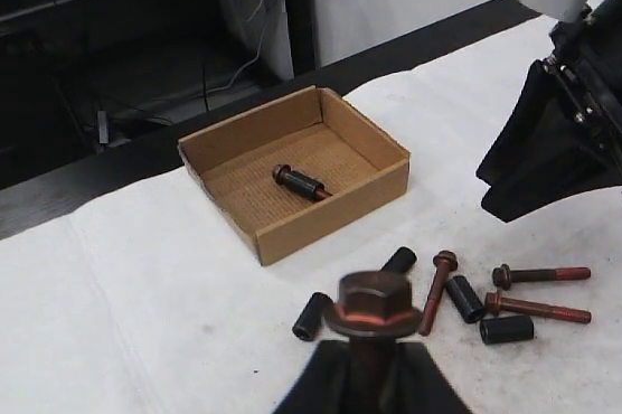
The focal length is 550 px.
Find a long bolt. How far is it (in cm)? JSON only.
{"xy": [496, 303], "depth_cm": 39.9}
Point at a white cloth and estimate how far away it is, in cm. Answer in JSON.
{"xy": [150, 351], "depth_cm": 39.8}
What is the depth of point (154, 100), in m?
1.85
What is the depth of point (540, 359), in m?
0.38
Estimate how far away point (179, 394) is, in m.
0.37
